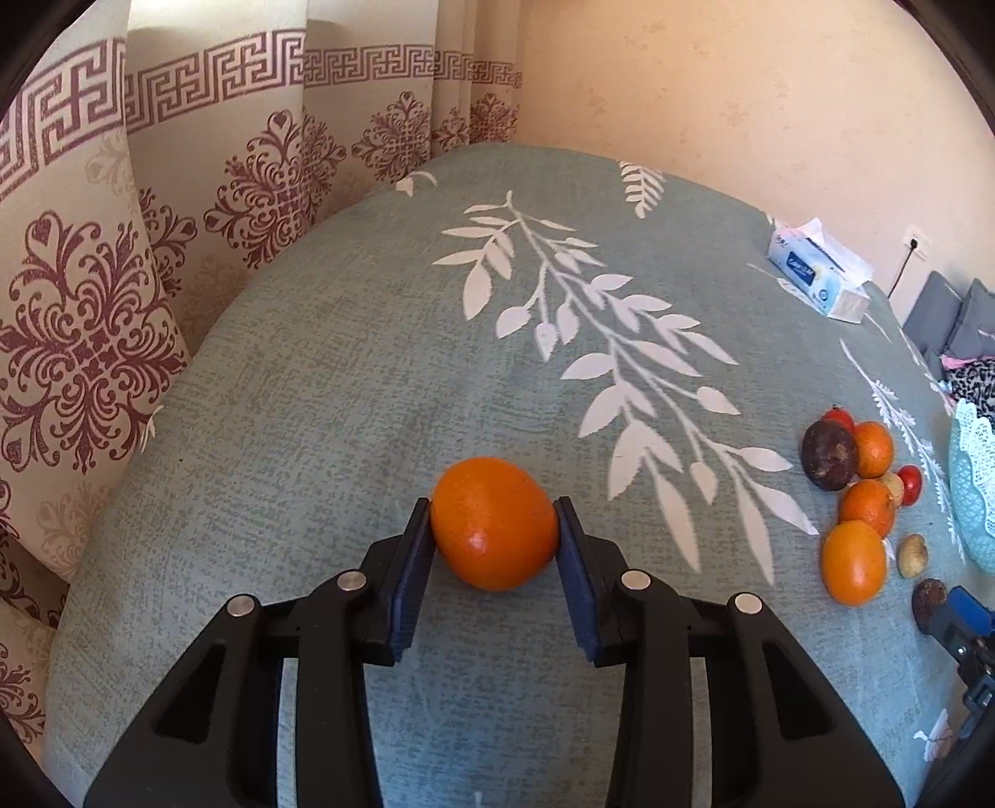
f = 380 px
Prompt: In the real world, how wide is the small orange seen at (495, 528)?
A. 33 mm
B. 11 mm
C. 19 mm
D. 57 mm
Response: A

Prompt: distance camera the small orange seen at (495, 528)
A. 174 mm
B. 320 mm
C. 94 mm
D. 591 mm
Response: C

